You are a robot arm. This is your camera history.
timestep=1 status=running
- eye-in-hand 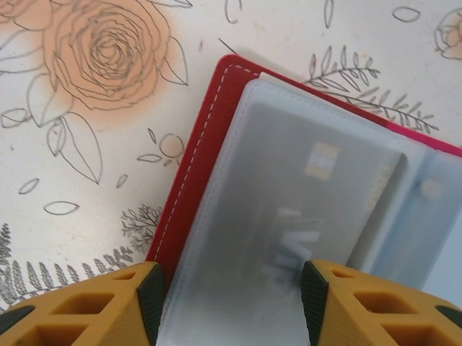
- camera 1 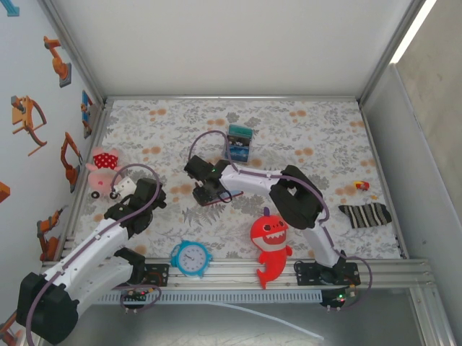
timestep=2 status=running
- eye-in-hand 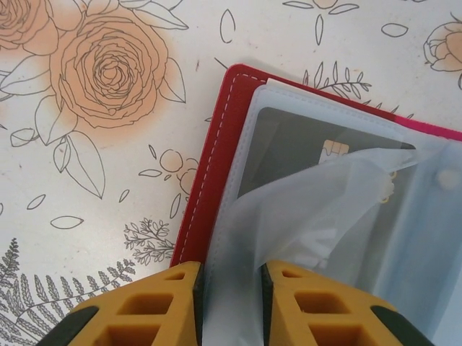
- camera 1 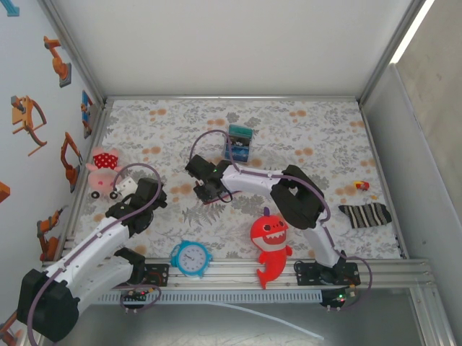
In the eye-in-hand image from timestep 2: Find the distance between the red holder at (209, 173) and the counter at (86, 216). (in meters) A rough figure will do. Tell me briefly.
Around 0.05 metres, point to point.
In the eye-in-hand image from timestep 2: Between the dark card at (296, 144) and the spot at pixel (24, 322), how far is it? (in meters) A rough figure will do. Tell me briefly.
0.12 metres
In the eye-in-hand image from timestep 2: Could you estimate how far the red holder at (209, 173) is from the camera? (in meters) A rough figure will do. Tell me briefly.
Its depth is about 0.10 metres.
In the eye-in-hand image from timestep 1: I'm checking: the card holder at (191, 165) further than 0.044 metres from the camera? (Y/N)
Y
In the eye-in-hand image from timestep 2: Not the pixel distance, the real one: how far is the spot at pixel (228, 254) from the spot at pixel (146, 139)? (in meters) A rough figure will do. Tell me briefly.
It's about 0.05 metres.
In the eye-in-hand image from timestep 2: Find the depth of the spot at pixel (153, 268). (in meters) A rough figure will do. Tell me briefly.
The depth is 0.11 metres.
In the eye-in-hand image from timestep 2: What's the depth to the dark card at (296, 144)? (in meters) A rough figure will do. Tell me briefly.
About 0.10 metres.
